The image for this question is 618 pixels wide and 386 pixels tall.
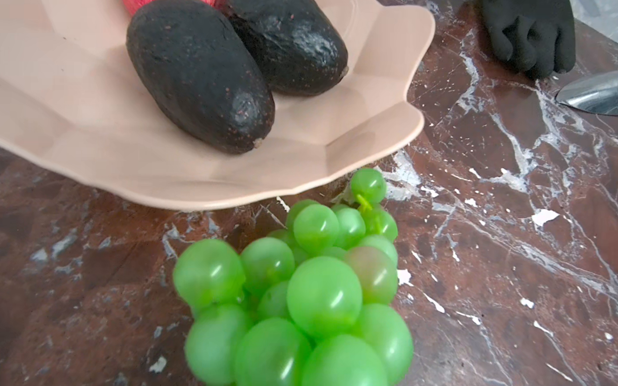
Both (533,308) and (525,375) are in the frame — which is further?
(533,308)

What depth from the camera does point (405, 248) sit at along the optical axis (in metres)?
0.180

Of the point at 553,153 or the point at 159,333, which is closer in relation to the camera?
the point at 159,333

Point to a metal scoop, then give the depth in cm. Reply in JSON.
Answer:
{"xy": [617, 90], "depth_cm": 30.8}

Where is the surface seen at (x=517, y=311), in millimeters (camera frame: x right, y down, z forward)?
(126, 67, 173)

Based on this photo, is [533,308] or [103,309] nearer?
[103,309]

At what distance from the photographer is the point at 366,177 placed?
0.407 feet

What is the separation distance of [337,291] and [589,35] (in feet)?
1.864

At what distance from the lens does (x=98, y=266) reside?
144 mm

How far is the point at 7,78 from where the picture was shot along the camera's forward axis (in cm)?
13.6

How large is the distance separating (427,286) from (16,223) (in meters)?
0.212

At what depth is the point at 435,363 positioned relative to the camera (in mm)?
150

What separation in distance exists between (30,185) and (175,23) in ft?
0.346

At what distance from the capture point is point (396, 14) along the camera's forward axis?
20.1 cm

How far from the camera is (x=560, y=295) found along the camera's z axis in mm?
185

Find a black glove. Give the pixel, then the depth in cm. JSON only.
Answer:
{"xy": [529, 21], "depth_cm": 32.8}

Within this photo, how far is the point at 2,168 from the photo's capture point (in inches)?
6.26

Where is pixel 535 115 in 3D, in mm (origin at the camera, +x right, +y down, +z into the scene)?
(219, -69, 280)

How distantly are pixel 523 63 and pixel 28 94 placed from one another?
38.3 centimetres
